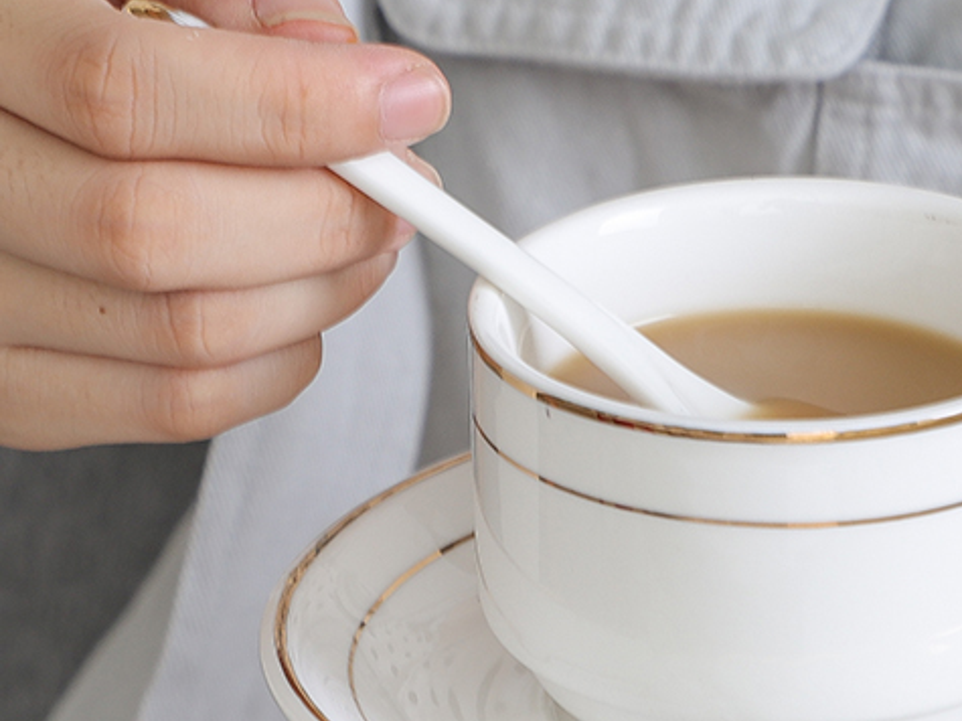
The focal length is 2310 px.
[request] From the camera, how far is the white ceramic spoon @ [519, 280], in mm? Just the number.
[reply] 304
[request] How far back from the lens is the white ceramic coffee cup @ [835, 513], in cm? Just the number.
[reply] 27.8
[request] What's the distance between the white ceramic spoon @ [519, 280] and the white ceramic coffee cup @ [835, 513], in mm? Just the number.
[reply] 57
